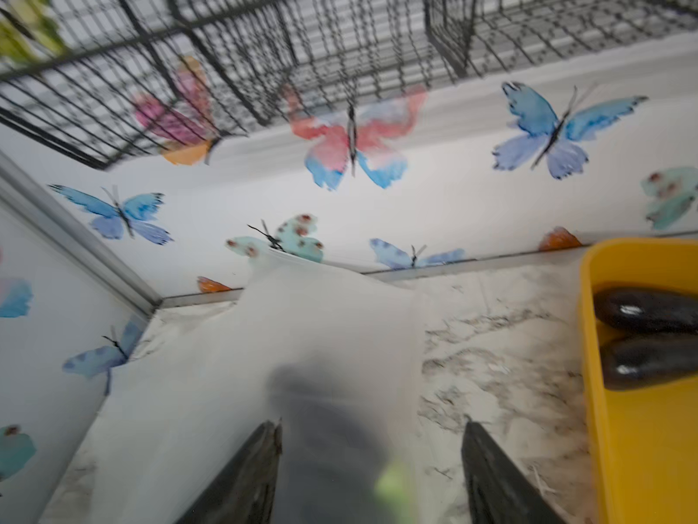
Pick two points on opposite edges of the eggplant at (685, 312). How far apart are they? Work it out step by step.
Physical size ≈ 3.4 cm
Endpoints: (685, 332), (686, 295)
Size in the image = sqrt((686 - 685)^2 + (332 - 295)^2) = 37 px
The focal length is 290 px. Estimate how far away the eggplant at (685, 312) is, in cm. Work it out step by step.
Distance = focal length * physical size / size in the image = 290 * 3.4 / 37 = 26.6 cm
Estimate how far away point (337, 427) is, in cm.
30.9
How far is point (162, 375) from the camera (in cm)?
39.2
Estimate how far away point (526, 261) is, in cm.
39.7
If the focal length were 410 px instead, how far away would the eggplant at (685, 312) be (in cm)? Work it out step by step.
Distance = focal length * physical size / size in the image = 410 * 3.4 / 37 = 37.7 cm
